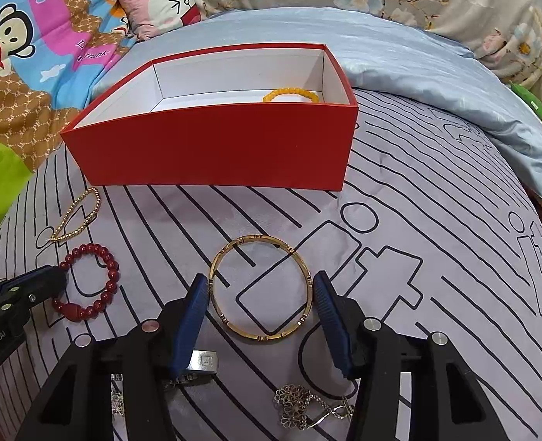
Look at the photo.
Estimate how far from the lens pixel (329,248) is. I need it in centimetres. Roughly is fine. 14 cm
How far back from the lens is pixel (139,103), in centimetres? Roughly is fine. 24 cm
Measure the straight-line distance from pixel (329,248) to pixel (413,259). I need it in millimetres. 55 mm
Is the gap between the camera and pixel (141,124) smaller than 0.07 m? no
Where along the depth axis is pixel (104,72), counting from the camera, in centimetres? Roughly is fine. 34 cm
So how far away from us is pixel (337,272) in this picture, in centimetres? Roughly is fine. 13 cm
